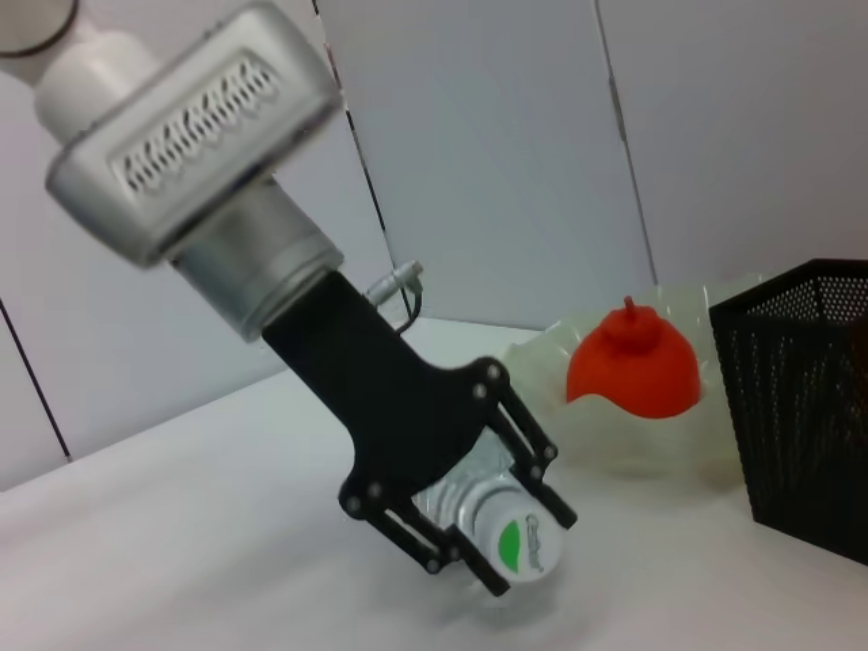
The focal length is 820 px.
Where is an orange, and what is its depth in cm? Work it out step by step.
Pixel: (631, 373)
Endpoints: (579, 345), (699, 370)
Size in pixels = sqrt((699 - 579)**2 + (370 - 345)**2) = 123 px
Physical size ~ 7.6 cm
Distance = focal length * physical size / size in pixels = 820 * 7.6 / 123 = 50.7 cm
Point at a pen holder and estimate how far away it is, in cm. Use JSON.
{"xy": [814, 393], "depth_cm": 33.9}
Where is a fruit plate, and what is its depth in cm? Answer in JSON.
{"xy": [608, 441], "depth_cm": 46.1}
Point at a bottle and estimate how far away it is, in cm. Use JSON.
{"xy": [522, 544], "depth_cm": 34.3}
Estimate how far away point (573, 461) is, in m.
0.51
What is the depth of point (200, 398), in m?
0.86
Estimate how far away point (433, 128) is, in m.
0.81
